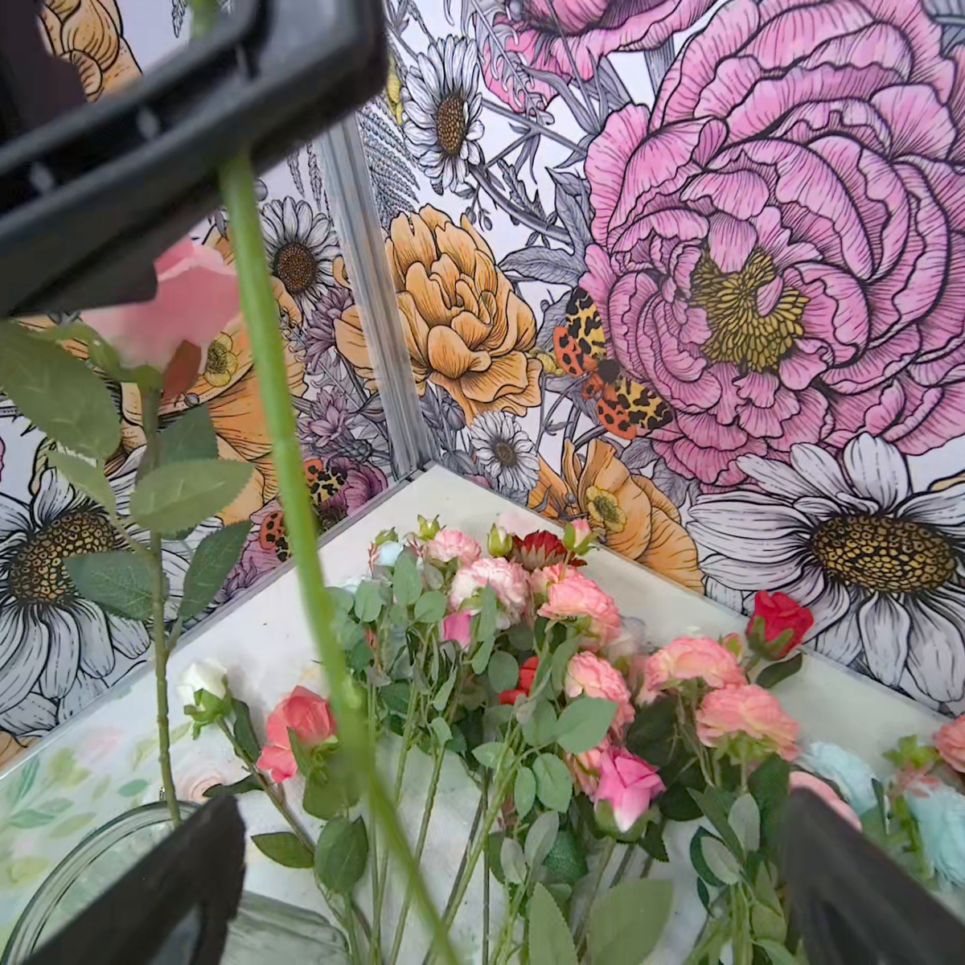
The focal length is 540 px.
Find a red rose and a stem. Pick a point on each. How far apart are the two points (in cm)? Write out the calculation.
Red rose: pixel (782, 621), depth ≈ 52.3 cm
Stem: pixel (236, 172), depth ≈ 7.6 cm
Gap in the image plane ≈ 33.9 cm
Depth gap = 52.3 - 7.6 = 44.7 cm
Distance = sqrt(gap in the image plane^2 + depth gap^2) = sqrt(33.9^2 + 44.7^2) = 56.1 cm
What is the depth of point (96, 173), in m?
0.07
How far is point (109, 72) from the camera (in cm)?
47.4
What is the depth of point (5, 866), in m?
0.47
